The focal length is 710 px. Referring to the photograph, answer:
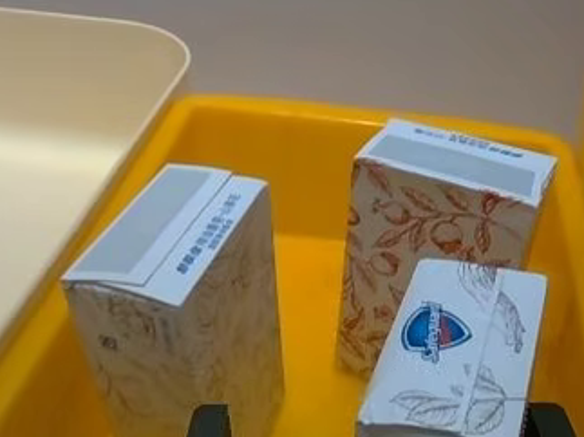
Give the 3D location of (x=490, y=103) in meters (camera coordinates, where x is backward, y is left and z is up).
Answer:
(-0.418, -0.117, 0.067)

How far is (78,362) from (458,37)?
27.8cm

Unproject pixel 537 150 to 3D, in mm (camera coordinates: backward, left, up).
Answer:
(-312, -109, 30)

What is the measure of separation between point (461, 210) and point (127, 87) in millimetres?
240

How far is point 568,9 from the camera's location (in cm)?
38.0

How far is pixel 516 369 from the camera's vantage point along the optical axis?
15.5 centimetres

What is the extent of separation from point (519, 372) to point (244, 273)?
9.0 centimetres

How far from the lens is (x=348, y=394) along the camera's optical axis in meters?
0.281

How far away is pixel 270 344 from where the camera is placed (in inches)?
9.72

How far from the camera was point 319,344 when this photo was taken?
30.4 centimetres

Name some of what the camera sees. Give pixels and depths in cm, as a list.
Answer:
- blue-logo carton [451,396]: 14.9 cm

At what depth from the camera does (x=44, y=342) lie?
0.683 feet

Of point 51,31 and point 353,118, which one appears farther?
point 51,31

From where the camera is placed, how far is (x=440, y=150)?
23.9cm

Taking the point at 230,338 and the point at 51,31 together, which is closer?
the point at 230,338

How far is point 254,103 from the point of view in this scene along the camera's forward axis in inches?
13.34

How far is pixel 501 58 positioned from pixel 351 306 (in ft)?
0.675

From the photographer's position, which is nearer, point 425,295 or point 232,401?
point 425,295
